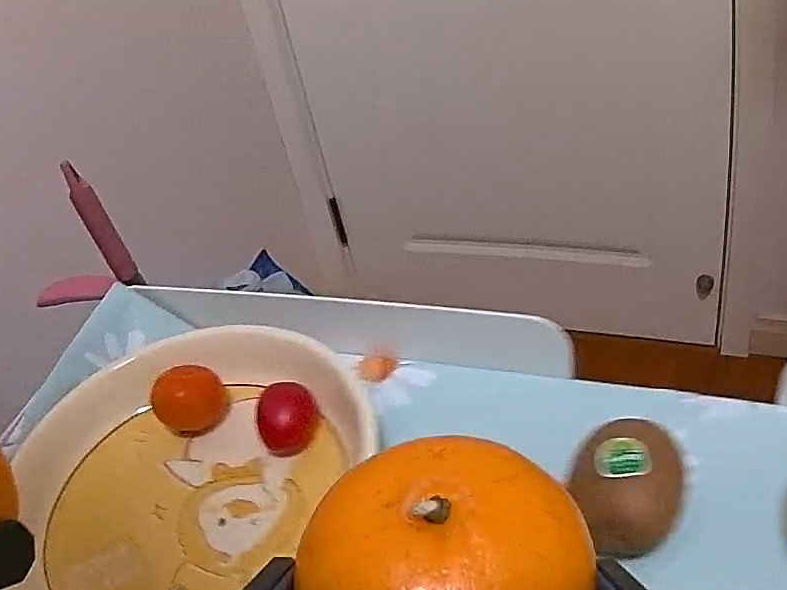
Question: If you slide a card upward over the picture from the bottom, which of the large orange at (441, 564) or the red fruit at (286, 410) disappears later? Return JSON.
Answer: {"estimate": "the red fruit"}

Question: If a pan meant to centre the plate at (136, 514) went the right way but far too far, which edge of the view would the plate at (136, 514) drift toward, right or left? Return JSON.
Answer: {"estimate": "right"}

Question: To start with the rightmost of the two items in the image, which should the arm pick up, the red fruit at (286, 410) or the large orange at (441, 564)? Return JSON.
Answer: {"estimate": "the large orange"}

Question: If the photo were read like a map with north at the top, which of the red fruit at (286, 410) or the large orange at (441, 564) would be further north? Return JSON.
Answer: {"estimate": "the red fruit"}

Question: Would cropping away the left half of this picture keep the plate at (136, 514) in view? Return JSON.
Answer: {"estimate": "no"}

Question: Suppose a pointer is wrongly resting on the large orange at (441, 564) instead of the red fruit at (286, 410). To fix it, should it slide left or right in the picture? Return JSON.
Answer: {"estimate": "left"}

